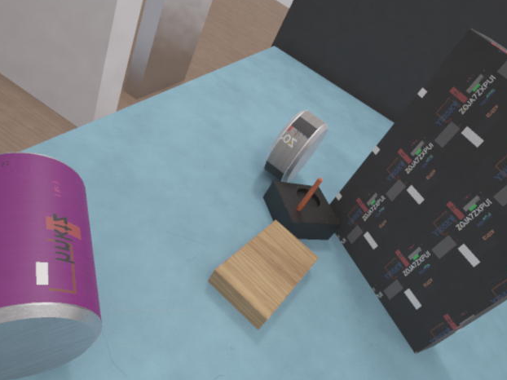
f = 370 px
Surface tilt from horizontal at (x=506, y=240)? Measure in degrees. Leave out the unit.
90

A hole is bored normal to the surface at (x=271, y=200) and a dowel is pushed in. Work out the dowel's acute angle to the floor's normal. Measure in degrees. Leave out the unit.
90

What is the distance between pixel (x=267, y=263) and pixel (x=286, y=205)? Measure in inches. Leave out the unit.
3.1

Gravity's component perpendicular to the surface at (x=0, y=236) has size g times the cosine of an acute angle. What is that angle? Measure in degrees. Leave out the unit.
18

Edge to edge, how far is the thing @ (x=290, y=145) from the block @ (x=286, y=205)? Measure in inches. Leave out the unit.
0.4

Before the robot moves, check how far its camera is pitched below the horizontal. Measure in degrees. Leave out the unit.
36

